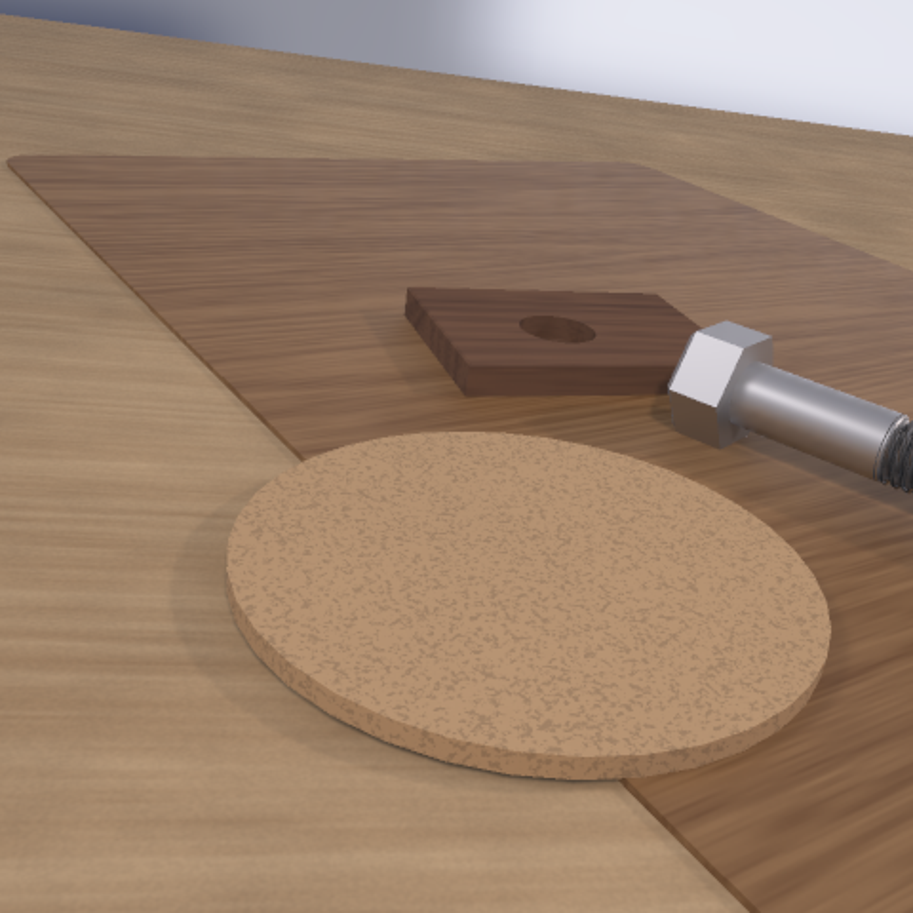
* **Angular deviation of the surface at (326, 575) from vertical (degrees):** 90
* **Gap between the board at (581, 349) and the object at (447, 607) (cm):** 2.8
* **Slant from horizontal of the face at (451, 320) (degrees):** 1
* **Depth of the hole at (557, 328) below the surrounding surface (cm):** 0.6
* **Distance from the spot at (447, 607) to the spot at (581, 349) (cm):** 12.0
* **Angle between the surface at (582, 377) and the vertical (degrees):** 0
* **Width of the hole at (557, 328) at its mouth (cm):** 2.0
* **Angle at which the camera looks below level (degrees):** 26
